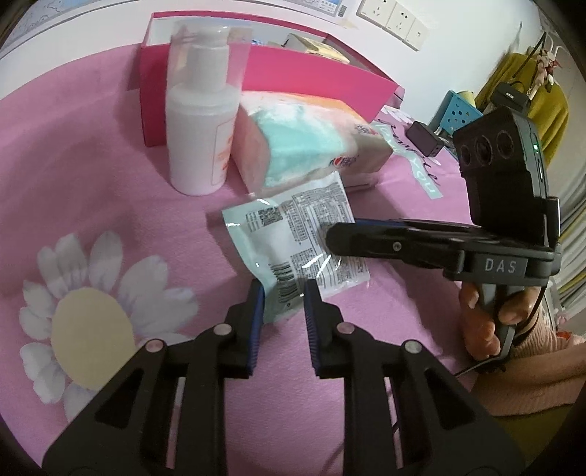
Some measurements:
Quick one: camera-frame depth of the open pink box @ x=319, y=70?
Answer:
6.4 in
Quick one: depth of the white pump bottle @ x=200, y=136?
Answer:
4.3 in
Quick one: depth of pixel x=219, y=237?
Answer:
5.2 in
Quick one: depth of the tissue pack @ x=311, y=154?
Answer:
4.9 in
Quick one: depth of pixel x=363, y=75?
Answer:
7.2 in
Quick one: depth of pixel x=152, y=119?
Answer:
5.5 in
